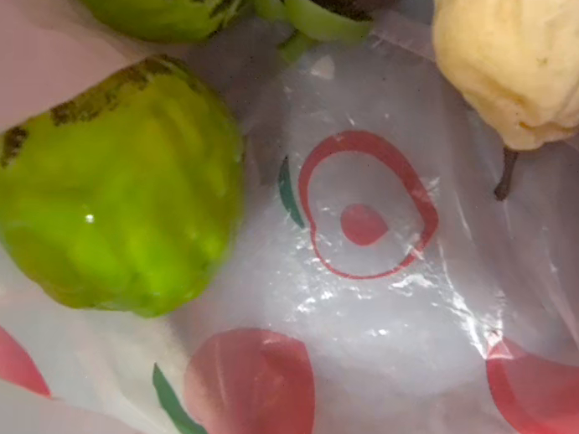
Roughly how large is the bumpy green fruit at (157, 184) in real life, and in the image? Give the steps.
Actual span ≈ 6.5 cm
Edge pixels: (14, 258), (241, 141)
Span in pixels = sqrt((241 - 14)^2 + (258 - 141)^2) = 255 px
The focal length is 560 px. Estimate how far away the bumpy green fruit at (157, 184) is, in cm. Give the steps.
Distance = focal length * actual span / span in pixels = 560 * 6.5 / 255 = 14.3 cm
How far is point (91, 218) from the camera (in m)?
0.139
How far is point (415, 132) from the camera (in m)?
0.191
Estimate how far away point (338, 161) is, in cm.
19.7
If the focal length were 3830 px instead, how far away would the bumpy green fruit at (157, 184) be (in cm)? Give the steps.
Distance = focal length * actual span / span in pixels = 3830 * 6.5 / 255 = 97.6 cm
